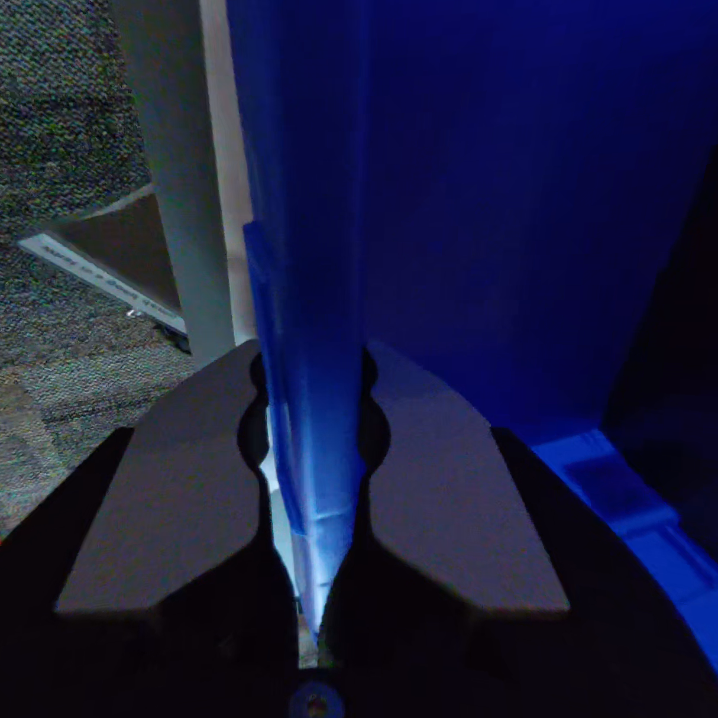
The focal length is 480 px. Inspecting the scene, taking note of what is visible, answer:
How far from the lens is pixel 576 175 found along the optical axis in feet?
0.51

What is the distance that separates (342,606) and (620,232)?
15.1 cm

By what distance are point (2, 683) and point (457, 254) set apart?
144 millimetres

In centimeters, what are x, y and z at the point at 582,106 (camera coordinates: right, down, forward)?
(6.1, -6.9, 14.2)

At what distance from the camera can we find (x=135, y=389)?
877mm

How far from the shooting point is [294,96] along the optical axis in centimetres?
6.7

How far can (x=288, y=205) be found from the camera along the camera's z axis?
7.6 cm

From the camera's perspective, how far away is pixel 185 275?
0.12 meters

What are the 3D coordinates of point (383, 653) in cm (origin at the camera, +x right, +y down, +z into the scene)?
(0.4, 4.8, 7.5)

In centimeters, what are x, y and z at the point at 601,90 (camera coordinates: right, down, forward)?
(6.5, -7.3, 14.1)

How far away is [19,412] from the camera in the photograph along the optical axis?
0.81m

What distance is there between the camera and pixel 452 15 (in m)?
0.12

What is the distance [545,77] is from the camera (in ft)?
0.44

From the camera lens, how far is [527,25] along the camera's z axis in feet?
0.41
